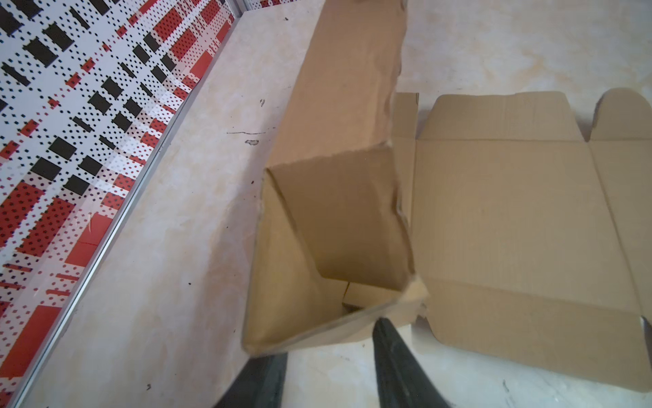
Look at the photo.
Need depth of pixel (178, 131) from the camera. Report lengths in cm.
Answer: 36.9 centimeters
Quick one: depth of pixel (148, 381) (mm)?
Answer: 205 millimeters
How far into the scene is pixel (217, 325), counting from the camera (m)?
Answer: 0.215 meters
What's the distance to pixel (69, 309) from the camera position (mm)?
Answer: 284 millimeters
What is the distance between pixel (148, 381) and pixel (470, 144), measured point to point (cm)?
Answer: 37.0 centimeters
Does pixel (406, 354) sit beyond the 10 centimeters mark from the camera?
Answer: No
